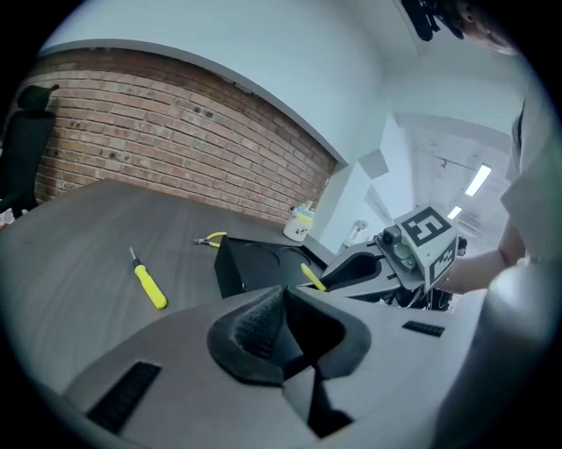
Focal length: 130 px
Q: What depth would a depth sensor at the camera report for the surface at (213, 246) in inches?
A: 12.8 in.
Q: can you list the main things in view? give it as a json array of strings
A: ["screwdriver", "pliers", "black box", "office chair", "brick wall", "table", "grippers", "black and white marker", "ceiling lights"]
Q: Depth of the box at (255, 262) from the viewer in inches?
A: 9.1 in.
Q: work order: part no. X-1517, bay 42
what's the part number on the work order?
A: the part number is X-1517.
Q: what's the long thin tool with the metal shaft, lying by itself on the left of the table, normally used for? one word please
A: screwing
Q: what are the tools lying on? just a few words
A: a dark grey tabletop
